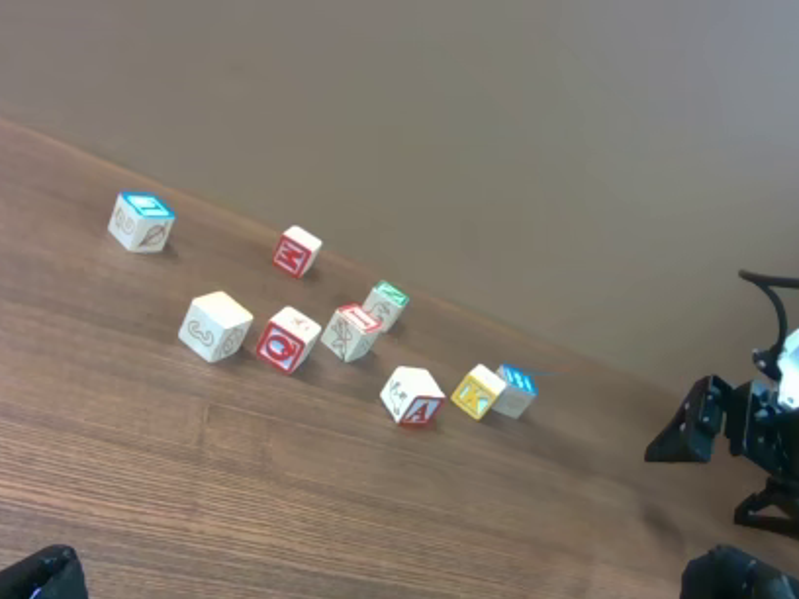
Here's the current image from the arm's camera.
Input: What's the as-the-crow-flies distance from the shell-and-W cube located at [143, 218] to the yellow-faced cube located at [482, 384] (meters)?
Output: Around 0.281 m.
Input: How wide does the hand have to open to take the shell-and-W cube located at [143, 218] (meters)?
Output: It measures about 0.042 m.
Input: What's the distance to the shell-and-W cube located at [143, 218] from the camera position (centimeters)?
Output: That's 44.5 cm.
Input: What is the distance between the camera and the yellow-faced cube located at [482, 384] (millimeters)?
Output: I'd estimate 509 mm.
